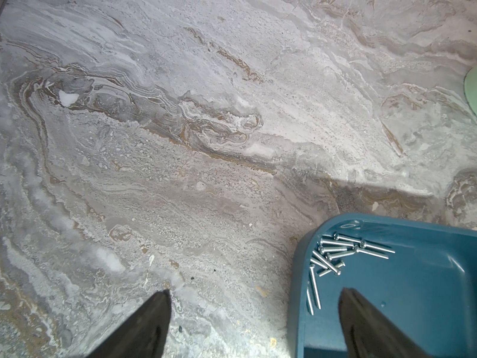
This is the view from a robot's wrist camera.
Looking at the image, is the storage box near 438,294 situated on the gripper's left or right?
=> To line up with the storage box near 438,294, the gripper must shift right.
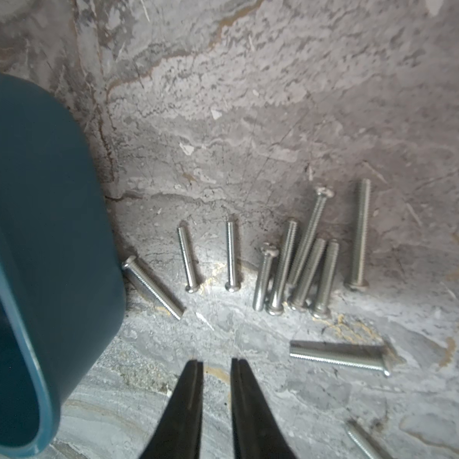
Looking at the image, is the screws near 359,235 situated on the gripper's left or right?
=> To line up with the screws near 359,235, the gripper must shift right.
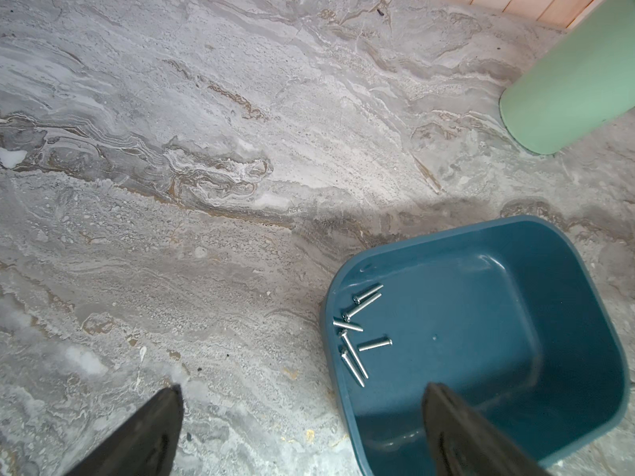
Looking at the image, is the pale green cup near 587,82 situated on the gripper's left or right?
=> To line up with the pale green cup near 587,82, the gripper must shift right.
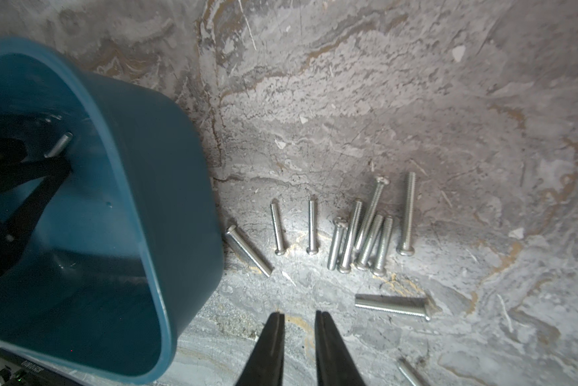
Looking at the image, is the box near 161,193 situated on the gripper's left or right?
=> To line up with the box near 161,193, the gripper must shift left.
